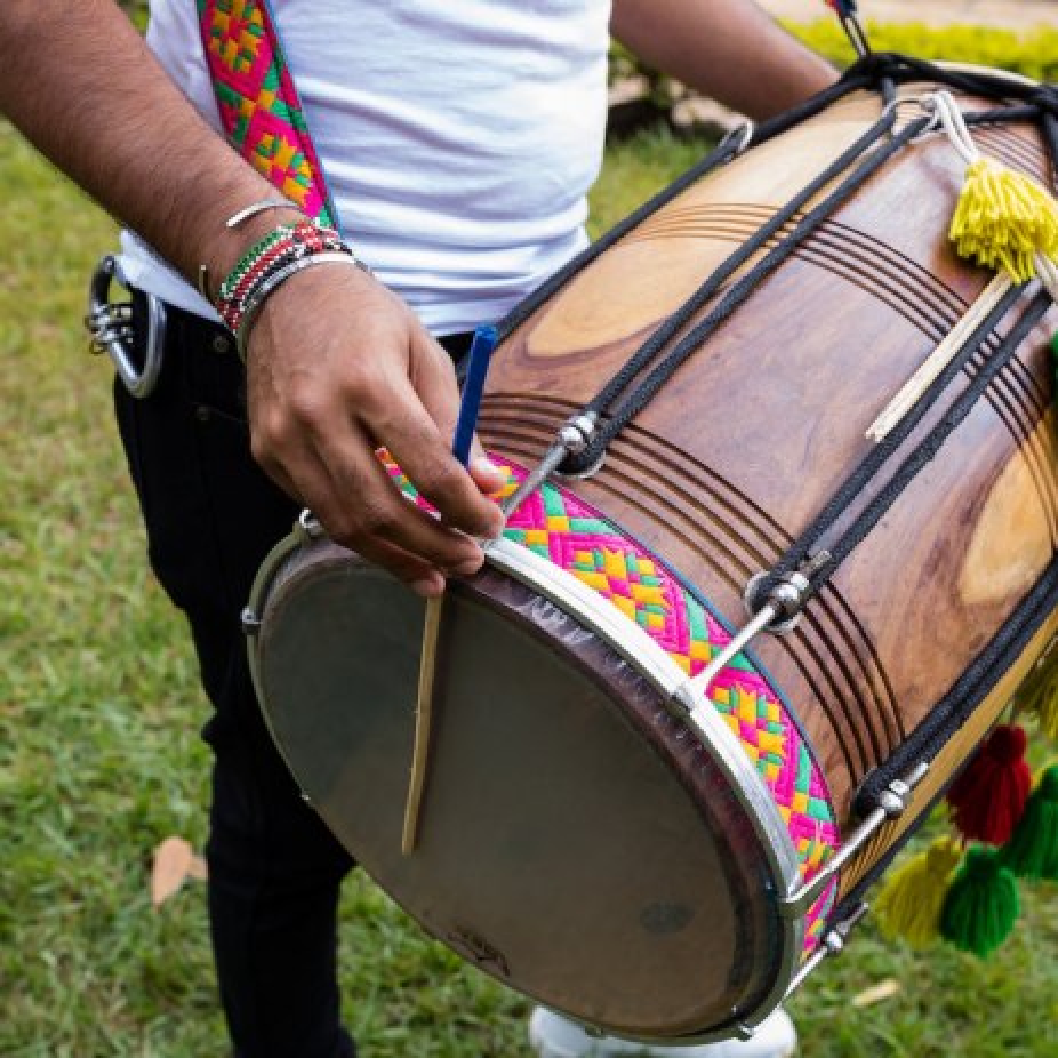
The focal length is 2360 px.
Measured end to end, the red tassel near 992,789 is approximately 0.3 feet.
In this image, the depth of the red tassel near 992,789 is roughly 5.4 feet.
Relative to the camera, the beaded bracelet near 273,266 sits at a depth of 4.1 feet.
